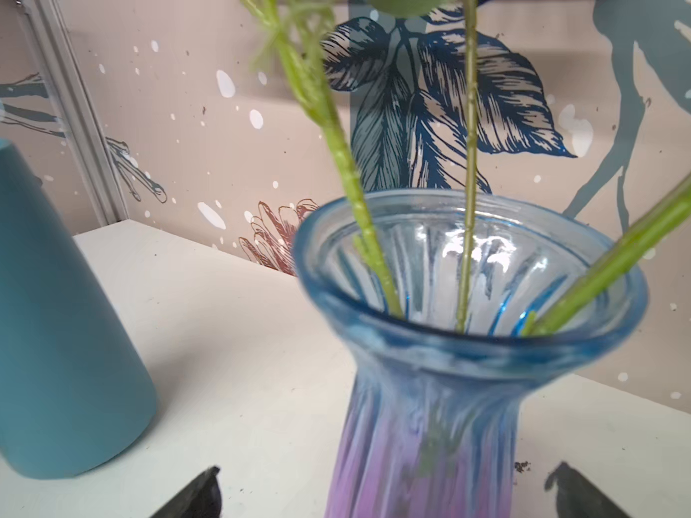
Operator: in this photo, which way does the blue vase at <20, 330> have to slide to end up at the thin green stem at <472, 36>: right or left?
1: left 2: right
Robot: 2
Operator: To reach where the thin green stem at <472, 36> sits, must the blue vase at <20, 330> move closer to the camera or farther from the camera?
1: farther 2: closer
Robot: 1
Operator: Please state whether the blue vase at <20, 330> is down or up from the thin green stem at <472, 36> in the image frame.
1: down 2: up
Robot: 1
